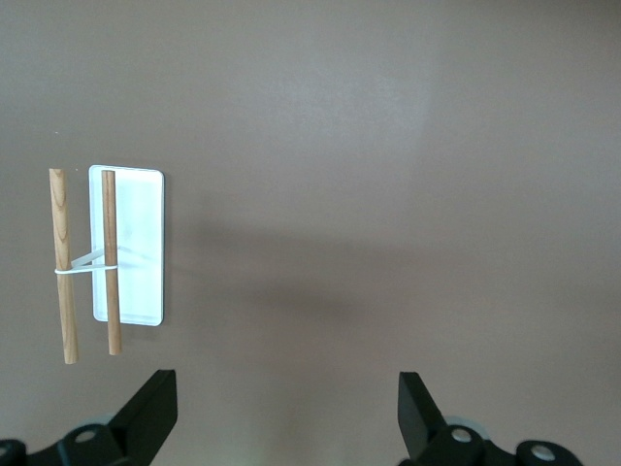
[request] Say the depth of the spot at pixel column 536, row 141. Use inches.
[reply] About 20.7 inches from the camera.
[request] Estimate the camera's range to the spot at pixel column 157, row 60. Use inches.
[reply] Approximately 20.1 inches.
[request] Tell me how far into the scene the spot at pixel column 584, row 415 sits, measured from the camera. Use inches.
[reply] 24.0 inches, roughly.
[request] Please report the distance between the lens and the spot at pixel column 525, row 308. Use inches.
[reply] The spot at pixel column 525, row 308 sits about 22.6 inches away.
[request] Say the depth of the spot at pixel column 394, row 384. Use inches.
[reply] 23.8 inches or so.
[request] please estimate depth for the spot at pixel column 213, row 293
Use inches.
[reply] That's 22.7 inches.
